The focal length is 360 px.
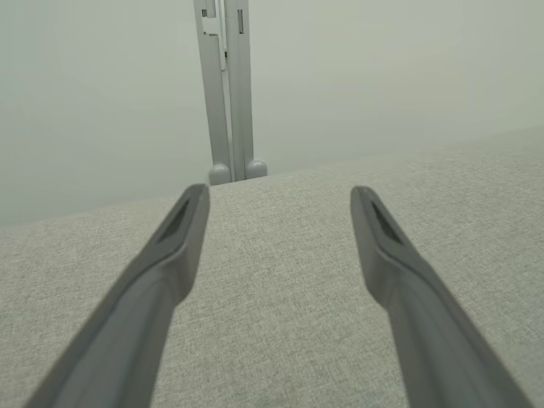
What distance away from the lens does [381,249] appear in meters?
0.084

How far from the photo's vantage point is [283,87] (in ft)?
1.992

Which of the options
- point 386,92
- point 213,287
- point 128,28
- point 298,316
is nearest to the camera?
point 298,316

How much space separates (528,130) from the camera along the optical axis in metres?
0.468

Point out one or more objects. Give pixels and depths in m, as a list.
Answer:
- metal post (222, 74): 0.568 m

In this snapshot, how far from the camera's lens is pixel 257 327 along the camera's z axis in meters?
0.197

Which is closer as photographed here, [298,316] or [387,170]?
[298,316]

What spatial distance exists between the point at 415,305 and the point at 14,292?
248mm

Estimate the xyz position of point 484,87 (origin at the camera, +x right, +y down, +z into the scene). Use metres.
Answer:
(0.468, -0.258, 0.757)

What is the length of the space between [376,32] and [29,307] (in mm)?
634

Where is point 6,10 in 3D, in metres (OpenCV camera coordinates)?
(-0.349, -0.254, 0.430)

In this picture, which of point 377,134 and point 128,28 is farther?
point 377,134

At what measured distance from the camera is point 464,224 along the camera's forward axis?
27.4 cm

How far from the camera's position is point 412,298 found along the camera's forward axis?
0.244 ft

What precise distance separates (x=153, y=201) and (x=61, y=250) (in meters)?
0.093

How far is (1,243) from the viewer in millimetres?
273

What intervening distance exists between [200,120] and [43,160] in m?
0.255

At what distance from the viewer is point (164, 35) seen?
1.672 ft
